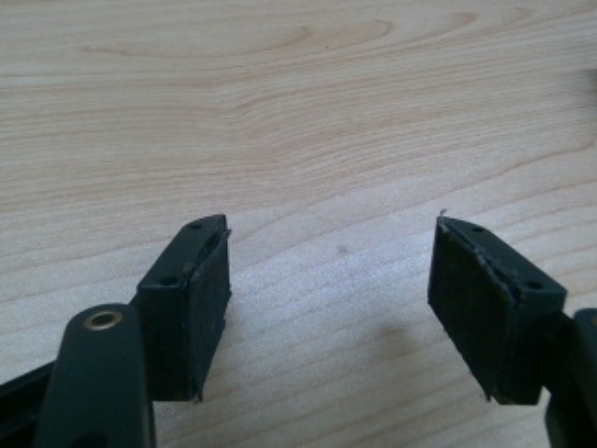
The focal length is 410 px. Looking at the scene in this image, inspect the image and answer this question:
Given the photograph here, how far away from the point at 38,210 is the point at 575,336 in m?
0.14

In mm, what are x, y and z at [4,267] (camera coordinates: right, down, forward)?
(-82, 12, 111)

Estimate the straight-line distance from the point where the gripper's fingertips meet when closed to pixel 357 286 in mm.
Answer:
16

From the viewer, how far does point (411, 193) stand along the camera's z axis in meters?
0.14

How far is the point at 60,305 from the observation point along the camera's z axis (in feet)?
0.35

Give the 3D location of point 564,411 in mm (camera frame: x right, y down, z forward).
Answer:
(42, 30, 64)

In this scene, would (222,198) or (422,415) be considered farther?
(222,198)

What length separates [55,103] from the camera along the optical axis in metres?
0.15

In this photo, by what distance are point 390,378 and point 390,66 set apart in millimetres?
135

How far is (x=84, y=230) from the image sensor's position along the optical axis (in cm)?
12.0

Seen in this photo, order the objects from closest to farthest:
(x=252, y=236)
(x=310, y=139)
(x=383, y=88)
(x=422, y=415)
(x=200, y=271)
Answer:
(x=200, y=271), (x=422, y=415), (x=252, y=236), (x=310, y=139), (x=383, y=88)

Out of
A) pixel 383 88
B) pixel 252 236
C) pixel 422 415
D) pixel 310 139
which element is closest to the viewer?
pixel 422 415

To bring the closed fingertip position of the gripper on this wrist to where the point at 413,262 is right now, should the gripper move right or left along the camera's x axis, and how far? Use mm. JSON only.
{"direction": "right", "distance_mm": 28}

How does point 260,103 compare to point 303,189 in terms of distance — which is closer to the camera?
point 303,189

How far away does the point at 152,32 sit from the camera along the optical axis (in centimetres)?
17.5

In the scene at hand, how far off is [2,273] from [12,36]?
112 mm

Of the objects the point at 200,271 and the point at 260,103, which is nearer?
the point at 200,271

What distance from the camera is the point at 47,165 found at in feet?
0.43

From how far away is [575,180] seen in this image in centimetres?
15.4

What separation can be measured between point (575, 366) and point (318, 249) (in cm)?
7.5

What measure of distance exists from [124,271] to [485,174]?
0.13 m

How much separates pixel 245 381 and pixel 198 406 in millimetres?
12

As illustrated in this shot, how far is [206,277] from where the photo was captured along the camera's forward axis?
77mm

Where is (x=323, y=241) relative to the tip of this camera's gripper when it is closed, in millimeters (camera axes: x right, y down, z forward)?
(0, -2, 13)

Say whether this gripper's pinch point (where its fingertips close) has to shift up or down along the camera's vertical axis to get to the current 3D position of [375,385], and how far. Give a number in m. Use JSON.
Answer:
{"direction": "down", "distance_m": 0.034}

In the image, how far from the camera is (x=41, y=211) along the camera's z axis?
12.2 cm

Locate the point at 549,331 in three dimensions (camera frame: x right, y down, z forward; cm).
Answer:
(4.2, 1.8, 6.8)
